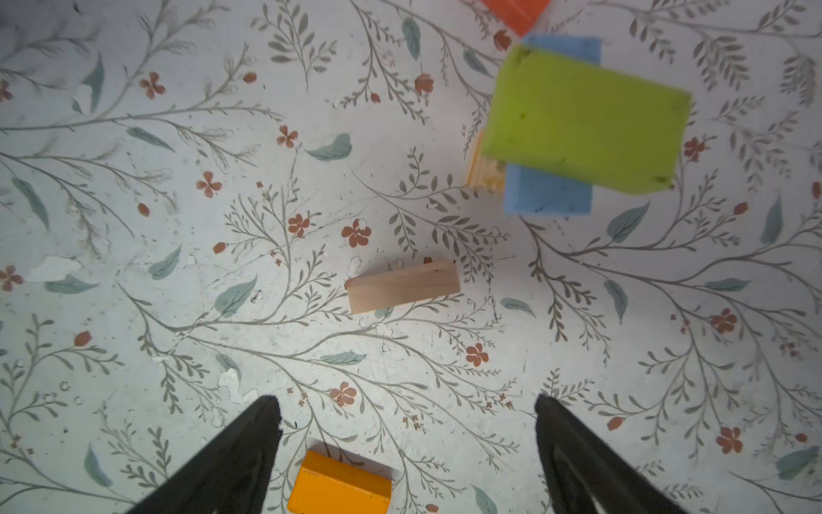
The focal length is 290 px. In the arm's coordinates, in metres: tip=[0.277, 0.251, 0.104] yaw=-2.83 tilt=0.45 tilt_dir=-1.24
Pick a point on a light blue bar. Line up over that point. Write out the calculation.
Light blue bar: at (549, 195)
Spot straight below the gripper: (406, 333)
Offset right in the picture ≈ 0.052 m
Offset up in the picture ≈ 0.068 m
Picture right, in the arm's axes = (cos(yaw), sin(yaw)) = (cos(-2.83), sin(-2.83)) = (-0.952, -0.307)
Picture up, in the arm's axes = (-sin(yaw), cos(yaw)) = (0.307, -0.952)
Move = offset right × picture right + offset up × picture up = 0.052 × (-0.952, -0.307) + 0.068 × (0.307, -0.952) = (-0.029, -0.081) m
New position = tip + move = (0.277, 0.251) + (-0.029, -0.081) = (0.248, 0.170) m
Distance to move = √((-0.029)² + (-0.081)²) = 0.086 m
Lined up before the move (within 0.02 m)? 0.086 ≥ 0.02, so no
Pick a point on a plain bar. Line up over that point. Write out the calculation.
Plain bar: at (403, 285)
Spot straight below the gripper: (406, 333)
Offset right in the picture ≈ -0.001 m
Offset up in the picture ≈ 0.032 m
Picture right, in the arm's axes = (cos(yaw), sin(yaw)) = (cos(-2.83), sin(-2.83)) = (-0.952, -0.307)
Picture up, in the arm's axes = (-sin(yaw), cos(yaw)) = (0.307, -0.952)
Move = offset right × picture right + offset up × picture up = -0.001 × (-0.952, -0.307) + 0.032 × (0.307, -0.952) = (0.011, -0.030) m
New position = tip + move = (0.277, 0.251) + (0.011, -0.030) = (0.288, 0.221) m
Distance to move = √(0.011² + (-0.030)²) = 0.032 m
Lined up before the move (within 0.02 m)? 0.032 ≥ 0.02, so no
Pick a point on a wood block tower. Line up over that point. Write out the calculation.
Wood block tower: at (587, 121)
Spot straight below the gripper: (406, 333)
Offset right in the picture ≈ 0.056 m
Offset up in the picture ≈ 0.087 m
Picture right, in the arm's axes = (cos(yaw), sin(yaw)) = (cos(-2.83), sin(-2.83)) = (-0.952, -0.307)
Picture up, in the arm's axes = (-sin(yaw), cos(yaw)) = (0.307, -0.952)
Move = offset right × picture right + offset up × picture up = 0.056 × (-0.952, -0.307) + 0.087 × (0.307, -0.952) = (-0.027, -0.100) m
New position = tip + move = (0.277, 0.251) + (-0.027, -0.100) = (0.250, 0.151) m
Distance to move = √((-0.027)² + (-0.100)²) = 0.104 m
Lined up before the move (within 0.02 m)? 0.104 ≥ 0.02, so no
